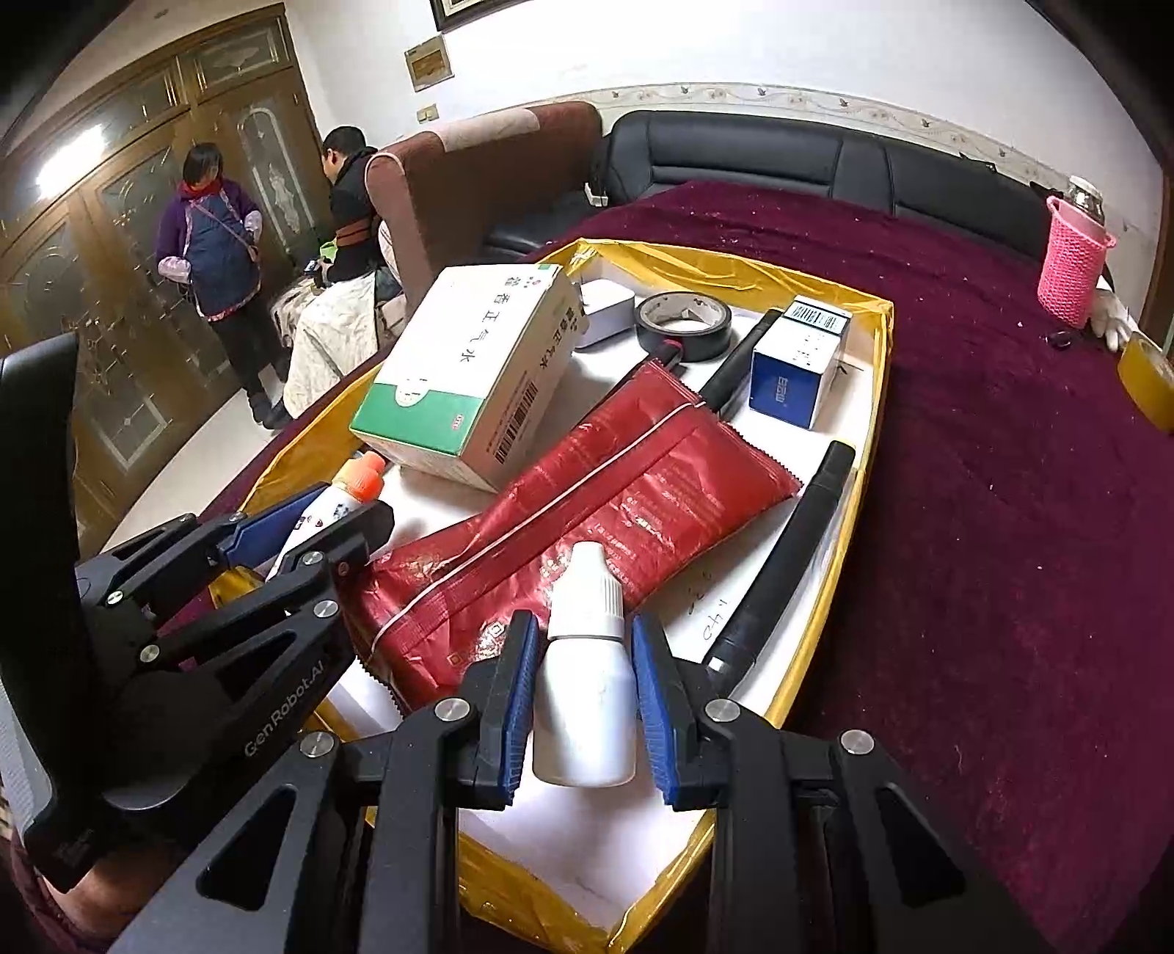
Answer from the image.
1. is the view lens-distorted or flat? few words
Distorted, wide fisheye look
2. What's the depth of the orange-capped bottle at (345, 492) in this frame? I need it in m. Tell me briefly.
0.159 metres.
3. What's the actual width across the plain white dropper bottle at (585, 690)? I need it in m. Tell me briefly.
Around 0.022 metres across.
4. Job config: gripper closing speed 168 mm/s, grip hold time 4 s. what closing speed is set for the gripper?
168 mm/s
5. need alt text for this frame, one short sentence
Black grippers with blue pads work over a yellow-edged tray of small household items in a living room.
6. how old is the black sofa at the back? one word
Unknown
